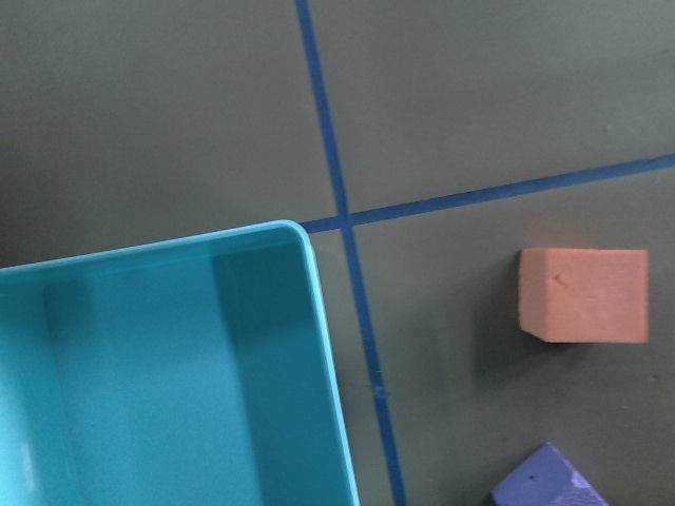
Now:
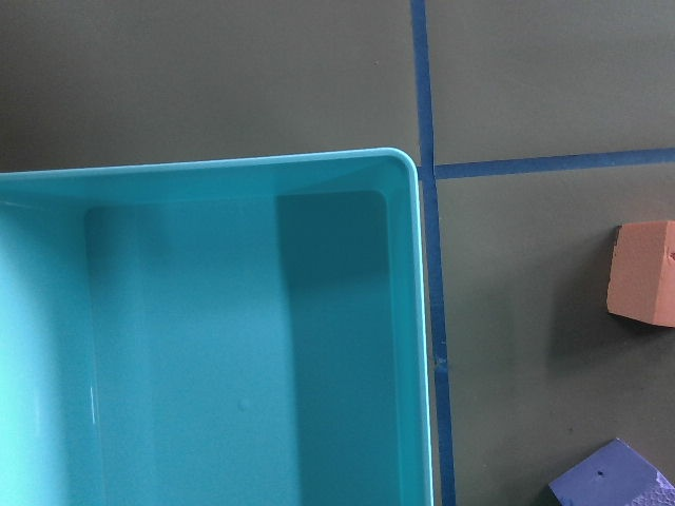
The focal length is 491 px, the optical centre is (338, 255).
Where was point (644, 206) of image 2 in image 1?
[542, 228]
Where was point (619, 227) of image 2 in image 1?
[520, 251]
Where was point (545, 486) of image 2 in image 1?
[488, 493]
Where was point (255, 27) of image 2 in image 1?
[177, 111]
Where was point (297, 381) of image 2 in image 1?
[251, 422]
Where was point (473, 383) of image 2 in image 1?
[409, 406]
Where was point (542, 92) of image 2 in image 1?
[437, 138]
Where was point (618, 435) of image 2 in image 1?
[548, 440]
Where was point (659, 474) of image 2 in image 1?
[576, 475]
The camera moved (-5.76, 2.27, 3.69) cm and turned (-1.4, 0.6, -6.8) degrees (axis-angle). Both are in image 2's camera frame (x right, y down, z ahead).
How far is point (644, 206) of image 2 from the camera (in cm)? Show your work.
Match in image 1: (542, 228)
Lens distortion: small
Corrected for the turn = (542, 228) rotated by (1.4, -0.6, 6.8) degrees = (539, 240)
Parallax in x = 539 - 644 = -105 px
Pixels from centre = 539 - 338 = 201 px
Depth = (focal length * move right - pixels from centre * move ahead) / parallax = (491 * (-5.76) - 201 * 3.69) / (-105) = (-2828.16 - 741.69) / (-105) = -3569.85 / (-105) = 34.0 cm
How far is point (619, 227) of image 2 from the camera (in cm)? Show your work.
Match in image 1: (520, 251)
Lens distortion: small
Corrected for the turn = (520, 251) rotated by (1.4, -0.6, 6.8) degrees = (514, 260)
Parallax in x = 514 - 619 = -105 px
Pixels from centre = 514 - 338 = 176 px
Depth = (focal length * move right - pixels from centre * move ahead) / parallax = (491 * (-5.76) - 176 * 3.69) / (-105) = (-2828.16 - 649.44) / (-105) = -3477.6 / (-105) = 33.1 cm
